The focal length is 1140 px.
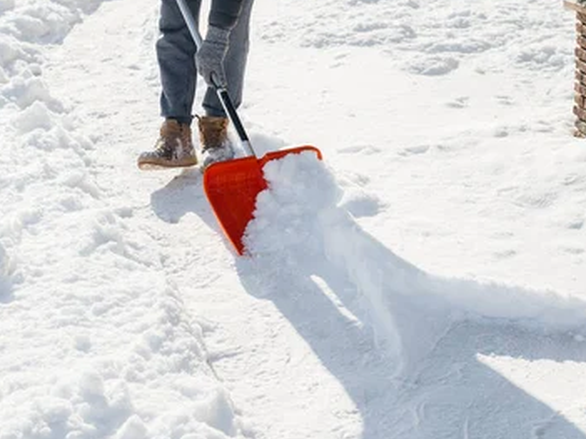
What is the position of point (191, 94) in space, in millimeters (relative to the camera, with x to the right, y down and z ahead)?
(-400, -492, 4475)

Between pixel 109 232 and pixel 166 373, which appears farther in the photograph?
pixel 109 232

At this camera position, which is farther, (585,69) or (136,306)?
(585,69)

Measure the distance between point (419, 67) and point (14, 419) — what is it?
132 inches

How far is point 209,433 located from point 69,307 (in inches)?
31.7

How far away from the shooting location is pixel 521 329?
10.4 ft

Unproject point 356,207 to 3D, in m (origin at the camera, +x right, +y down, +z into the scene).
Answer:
(0.21, -0.04, 3.84)

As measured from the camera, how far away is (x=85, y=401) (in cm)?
270

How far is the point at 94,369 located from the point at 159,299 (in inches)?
19.0

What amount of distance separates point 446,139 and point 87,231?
1.54m

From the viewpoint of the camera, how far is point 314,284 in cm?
355

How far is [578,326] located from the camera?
3.12m

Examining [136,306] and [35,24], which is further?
[35,24]

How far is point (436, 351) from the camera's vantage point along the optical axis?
122 inches

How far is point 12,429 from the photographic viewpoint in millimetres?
2582

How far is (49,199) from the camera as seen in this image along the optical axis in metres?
3.97

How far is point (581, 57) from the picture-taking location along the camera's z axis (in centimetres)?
440

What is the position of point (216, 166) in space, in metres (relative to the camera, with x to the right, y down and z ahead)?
(-0.26, -0.18, 3.85)

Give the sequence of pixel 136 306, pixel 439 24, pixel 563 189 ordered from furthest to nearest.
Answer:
pixel 439 24
pixel 563 189
pixel 136 306

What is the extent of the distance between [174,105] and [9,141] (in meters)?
0.67

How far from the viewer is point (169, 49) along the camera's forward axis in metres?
4.41

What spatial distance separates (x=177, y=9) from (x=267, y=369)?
177 cm

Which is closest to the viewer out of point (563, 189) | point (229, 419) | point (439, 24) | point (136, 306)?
point (229, 419)
